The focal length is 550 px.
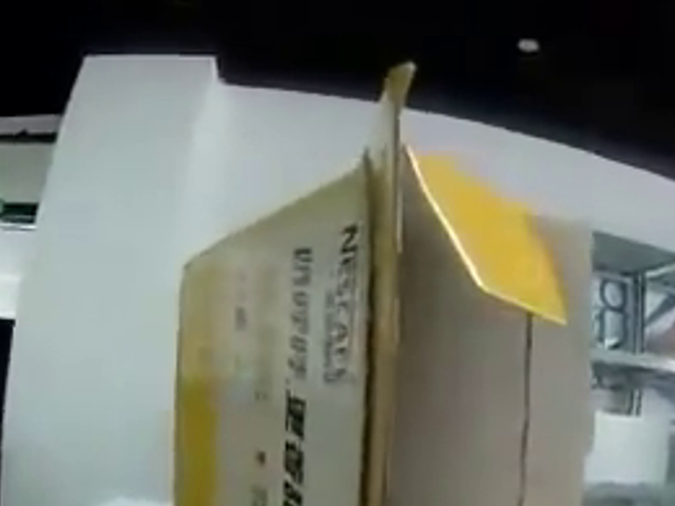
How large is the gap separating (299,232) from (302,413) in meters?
0.04

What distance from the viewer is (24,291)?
2.37 m

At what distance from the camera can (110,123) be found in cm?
260.7

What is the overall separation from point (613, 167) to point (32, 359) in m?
3.39

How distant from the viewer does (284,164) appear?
2.79 m

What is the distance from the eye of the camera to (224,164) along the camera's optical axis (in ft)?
8.95

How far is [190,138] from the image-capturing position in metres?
2.66

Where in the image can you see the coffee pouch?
(362,434)

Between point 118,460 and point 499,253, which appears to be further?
point 118,460

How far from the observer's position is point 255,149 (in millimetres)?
2777

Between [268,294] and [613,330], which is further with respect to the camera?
[613,330]

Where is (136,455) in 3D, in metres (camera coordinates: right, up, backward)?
(-0.949, -0.891, -2.296)

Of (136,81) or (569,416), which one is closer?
(569,416)

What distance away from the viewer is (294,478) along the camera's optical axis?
121 millimetres

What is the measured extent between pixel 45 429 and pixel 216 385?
2.58m

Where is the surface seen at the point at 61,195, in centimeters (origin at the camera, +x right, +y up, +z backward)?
(-136.4, 34.4, -249.1)

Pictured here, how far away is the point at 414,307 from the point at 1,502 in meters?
2.80

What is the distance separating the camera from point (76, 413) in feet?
7.50
